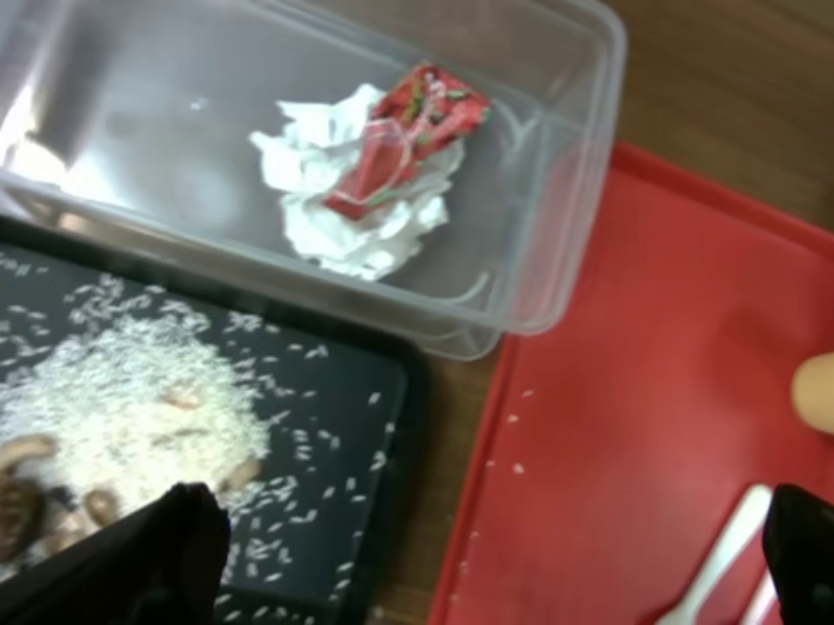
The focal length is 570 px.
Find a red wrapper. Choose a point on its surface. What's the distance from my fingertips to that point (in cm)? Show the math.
Where the fingertips would meet: pixel (489, 513), depth: about 9.5 cm
Red wrapper: pixel (431, 111), depth: about 35.1 cm
Ahead = object depth - fingertip depth = 35.1 - 9.5 = 25.6 cm
Right of the fingertips: about -3.9 cm
Down from the fingertips: about -16.0 cm
Total distance = sqrt(ahead^2 + right^2 + down^2) = sqrt(25.6^2 + (-3.9)^2 + (-16.0)^2) = 30.4 cm
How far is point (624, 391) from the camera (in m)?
0.39
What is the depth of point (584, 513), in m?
0.37
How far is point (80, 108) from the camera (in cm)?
31.8
